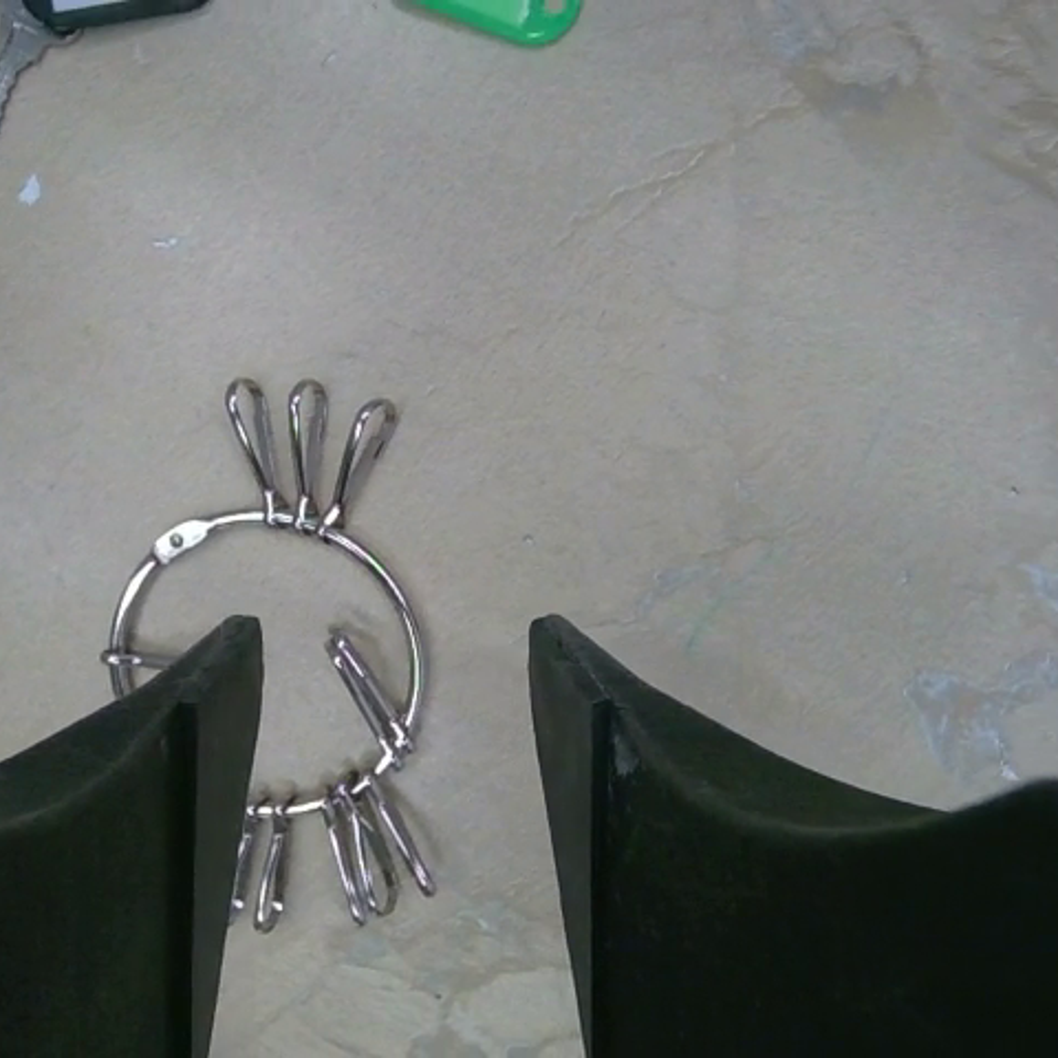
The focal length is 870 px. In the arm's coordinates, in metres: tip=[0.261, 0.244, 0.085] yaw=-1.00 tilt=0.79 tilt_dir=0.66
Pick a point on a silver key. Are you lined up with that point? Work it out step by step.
Silver key: at (25, 38)
Spot straight below the gripper: (424, 570)
Offset right in the image ~ -0.097 m
Offset up in the image ~ 0.132 m
Image right, in the arm's axes = (cos(yaw), sin(yaw)) = (cos(-1.00), sin(-1.00)) = (0.540, -0.841)
Image up, in the arm's axes = (-sin(yaw), cos(yaw)) = (0.841, 0.540)
Move = offset right * image right + offset up * image up = -0.097 * (0.540, -0.841) + 0.132 * (0.841, 0.540) = (0.059, 0.153) m
Target = tip + move = (0.261, 0.244) + (0.059, 0.153) = (0.320, 0.397) m
Distance to move = sqrt(0.059**2 + 0.153**2) = 0.164 m
Lined up (within 0.02 m)? 0.164 >= 0.02, so no
